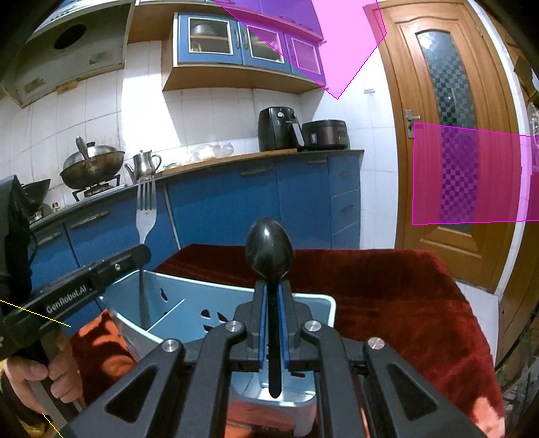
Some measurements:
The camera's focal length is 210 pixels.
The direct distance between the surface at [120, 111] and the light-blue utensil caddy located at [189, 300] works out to 119 cm.
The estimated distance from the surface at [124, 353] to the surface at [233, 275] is 23 cm.
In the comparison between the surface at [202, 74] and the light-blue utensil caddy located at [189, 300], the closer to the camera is the light-blue utensil caddy located at [189, 300].
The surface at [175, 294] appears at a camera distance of 17 cm.
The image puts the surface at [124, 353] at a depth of 19 cm.
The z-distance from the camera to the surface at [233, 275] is 35 cm.
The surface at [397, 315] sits 20 cm from the camera.
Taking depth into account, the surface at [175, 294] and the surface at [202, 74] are 113 cm apart.
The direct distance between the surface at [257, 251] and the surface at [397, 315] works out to 21 cm.
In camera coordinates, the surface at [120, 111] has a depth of 75 cm.
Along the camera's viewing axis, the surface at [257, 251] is 11 cm out.
